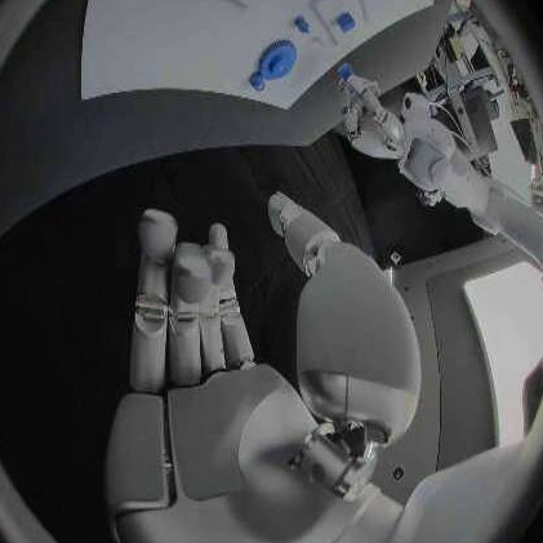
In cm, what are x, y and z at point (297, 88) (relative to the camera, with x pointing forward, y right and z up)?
(28.4, 6.1, 30.4)

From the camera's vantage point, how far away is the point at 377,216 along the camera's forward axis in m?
2.908

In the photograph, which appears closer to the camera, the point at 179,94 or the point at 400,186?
the point at 179,94

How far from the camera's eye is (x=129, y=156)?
188 millimetres

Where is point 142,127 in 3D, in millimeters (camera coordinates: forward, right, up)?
(162, -173, 159)

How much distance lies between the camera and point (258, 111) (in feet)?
1.018

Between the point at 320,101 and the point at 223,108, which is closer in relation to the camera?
the point at 223,108

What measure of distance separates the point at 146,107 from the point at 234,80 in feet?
0.422

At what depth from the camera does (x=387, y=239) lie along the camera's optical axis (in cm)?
301.8

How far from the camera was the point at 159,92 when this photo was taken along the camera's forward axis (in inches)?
5.34

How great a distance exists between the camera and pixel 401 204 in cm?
259.6

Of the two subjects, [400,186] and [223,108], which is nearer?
[223,108]

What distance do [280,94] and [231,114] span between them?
0.351ft

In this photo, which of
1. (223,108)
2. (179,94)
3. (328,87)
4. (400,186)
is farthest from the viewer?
(400,186)

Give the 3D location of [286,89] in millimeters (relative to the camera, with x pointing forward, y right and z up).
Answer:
(274, 37, 290)

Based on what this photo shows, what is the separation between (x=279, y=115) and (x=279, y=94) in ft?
0.325

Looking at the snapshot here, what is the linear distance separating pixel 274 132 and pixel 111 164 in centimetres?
42.7

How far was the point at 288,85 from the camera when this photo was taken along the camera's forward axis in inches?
10.33

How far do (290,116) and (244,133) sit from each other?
0.489 ft

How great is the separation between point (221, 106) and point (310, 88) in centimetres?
22.4

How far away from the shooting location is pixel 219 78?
0.173m

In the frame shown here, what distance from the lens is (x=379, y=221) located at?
292.6cm

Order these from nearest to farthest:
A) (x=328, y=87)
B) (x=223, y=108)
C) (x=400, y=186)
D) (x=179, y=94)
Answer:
1. (x=179, y=94)
2. (x=223, y=108)
3. (x=328, y=87)
4. (x=400, y=186)
